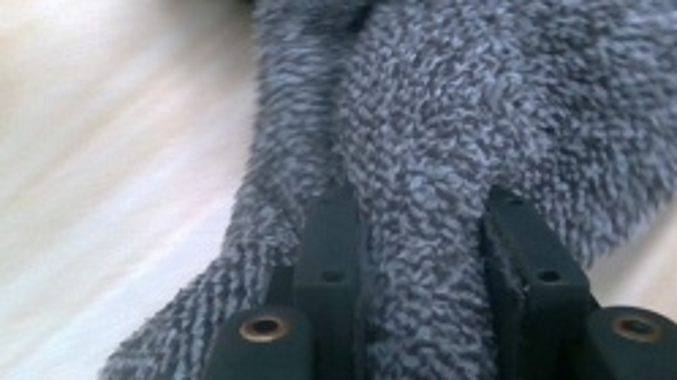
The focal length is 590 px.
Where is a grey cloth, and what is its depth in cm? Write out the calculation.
Pixel: (528, 28)
Edges: (260, 39), (645, 223)
Span in pixels = √((645 − 260)² + (223 − 39)²) = 427 px
Real span ≈ 8.1 cm
Distance from the camera = focal length × real span ÷ span in pixels = 590 × 8.1 ÷ 427 = 11.2 cm
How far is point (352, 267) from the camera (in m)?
0.076
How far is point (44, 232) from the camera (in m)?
0.122
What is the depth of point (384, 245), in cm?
9.0
